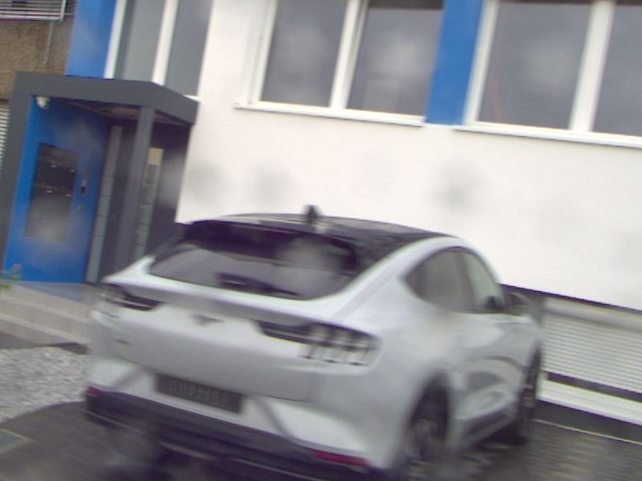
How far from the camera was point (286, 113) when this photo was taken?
373 inches

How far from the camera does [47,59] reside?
13878 millimetres

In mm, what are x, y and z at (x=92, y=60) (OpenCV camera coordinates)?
(-3111, -2356, 10752)

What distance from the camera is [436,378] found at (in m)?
4.09

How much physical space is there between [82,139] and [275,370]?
7954 millimetres

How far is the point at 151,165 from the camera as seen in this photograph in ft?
35.5

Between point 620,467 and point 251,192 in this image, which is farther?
point 251,192

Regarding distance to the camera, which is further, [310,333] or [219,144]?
[219,144]

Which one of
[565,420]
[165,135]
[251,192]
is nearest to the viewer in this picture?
[565,420]

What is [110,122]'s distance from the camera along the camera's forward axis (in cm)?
1118

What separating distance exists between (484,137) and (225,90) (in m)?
3.20

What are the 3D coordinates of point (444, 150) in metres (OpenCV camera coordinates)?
(1.28, -0.91, 8.71)

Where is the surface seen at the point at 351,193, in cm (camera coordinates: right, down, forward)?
(32, -50, 909)

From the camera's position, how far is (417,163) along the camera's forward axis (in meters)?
8.79

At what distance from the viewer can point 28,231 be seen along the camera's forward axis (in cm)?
1010

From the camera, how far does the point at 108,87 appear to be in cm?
932

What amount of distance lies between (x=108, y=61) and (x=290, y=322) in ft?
27.3

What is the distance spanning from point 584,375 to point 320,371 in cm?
535

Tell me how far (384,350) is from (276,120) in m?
6.14

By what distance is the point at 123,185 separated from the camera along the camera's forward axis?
11.0m

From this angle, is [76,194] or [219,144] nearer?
[219,144]

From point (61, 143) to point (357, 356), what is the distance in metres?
7.84

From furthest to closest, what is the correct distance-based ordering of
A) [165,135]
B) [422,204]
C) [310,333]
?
[165,135], [422,204], [310,333]
